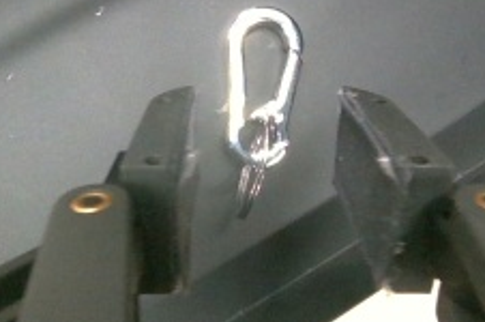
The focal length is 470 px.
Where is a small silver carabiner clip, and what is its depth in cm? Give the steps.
Position in the image: (265, 151)
Endpoints: (230, 112), (288, 112)
Size in pixels = 288 - 230 = 58 px
Physical size ≈ 1.8 cm
Distance = focal length × physical size / size in pixels = 470 × 1.8 / 58 = 14.6 cm
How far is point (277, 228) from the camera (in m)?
0.143
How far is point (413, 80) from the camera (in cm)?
15.2
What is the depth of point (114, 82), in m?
0.142
